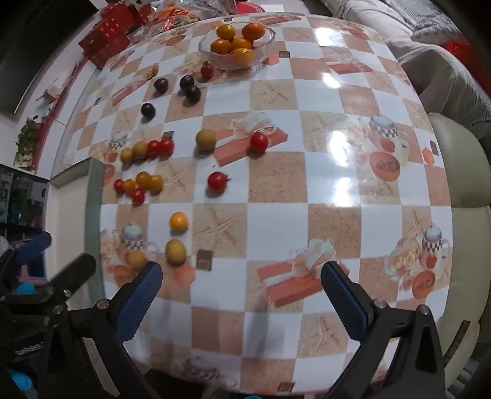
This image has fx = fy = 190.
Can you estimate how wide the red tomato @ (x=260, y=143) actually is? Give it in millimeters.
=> Roughly 21 millimeters.
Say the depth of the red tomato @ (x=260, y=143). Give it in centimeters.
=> Roughly 20.5 centimeters.
